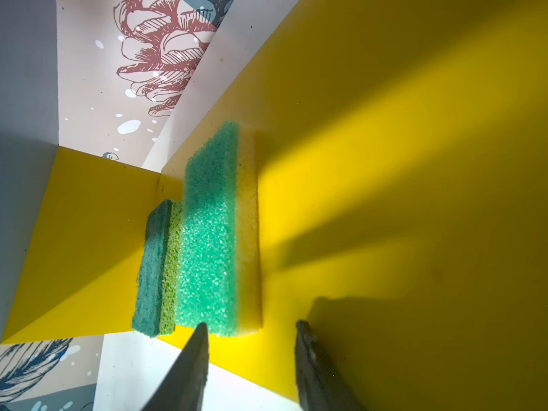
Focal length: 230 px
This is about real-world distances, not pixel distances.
(1) How far is it from the spot at (371, 280) over to the spot at (308, 338)?
Solution: ~3.0 cm
(2) How far is it from the spot at (289, 213) over to the spot at (82, 53)?
Solution: ~43.6 cm
(3) How far is it from the spot at (185, 315) over to the spot at (312, 236)?
Solution: ~9.5 cm
(4) At what distance from the camera does the spot at (308, 338) appear?
Solution: ~8.4 cm
(5) Would the spot at (289, 213) be farther from the viewpoint than the spot at (82, 53)?
Solution: no
(6) From where this photo was taken, how far away is the spot at (1, 338)?
Solution: ~18.4 cm
